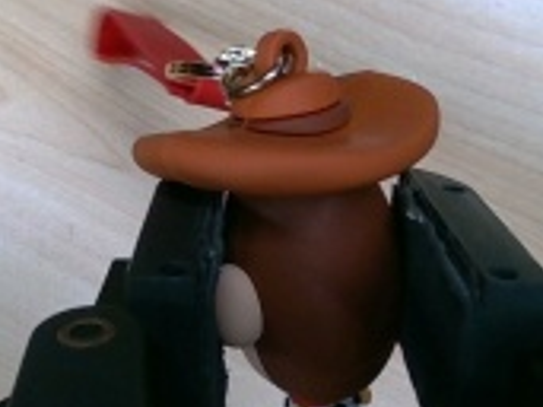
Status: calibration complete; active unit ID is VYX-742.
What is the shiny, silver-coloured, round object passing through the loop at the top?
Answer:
It is a metal ring.
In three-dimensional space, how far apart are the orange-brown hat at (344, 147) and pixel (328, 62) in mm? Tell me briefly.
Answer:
About 152 millimetres, straight-line.
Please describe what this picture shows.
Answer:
A toy figure with brown hair and an orange-brown hat, fitted with a metal ring and a red strap, is held between dark gripper jaws above a pale wood-grain surface.
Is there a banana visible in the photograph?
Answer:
No, there is not.
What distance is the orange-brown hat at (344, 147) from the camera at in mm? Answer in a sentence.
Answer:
Its depth is about 89 millimetres.
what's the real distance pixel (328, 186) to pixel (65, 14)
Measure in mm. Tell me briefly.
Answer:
Roughly 178 millimetres.
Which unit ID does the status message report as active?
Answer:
The active unit ID is VYX-742.
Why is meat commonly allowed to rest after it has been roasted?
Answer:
Resting allows the juices to redistribute, so that the meat remains moist when it is carved.
